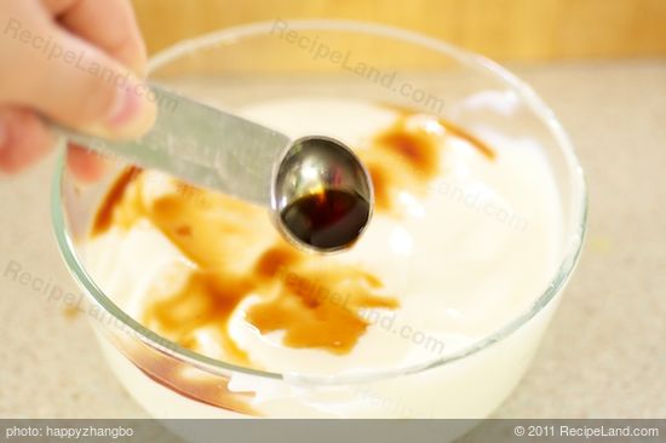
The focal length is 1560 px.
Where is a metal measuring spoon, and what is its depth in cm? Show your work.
Pixel: (256, 170)
Edges: (57, 126), (372, 208)
Size in pixels = sqrt((372 - 57)**2 + (208 - 126)**2) = 325 px
Physical size ~ 9.7 cm
Depth = focal length * physical size / size in pixels = 1560 * 9.7 / 325 = 46.6 cm
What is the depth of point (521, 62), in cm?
64.9
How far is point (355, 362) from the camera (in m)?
0.481
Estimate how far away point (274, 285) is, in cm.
50.8
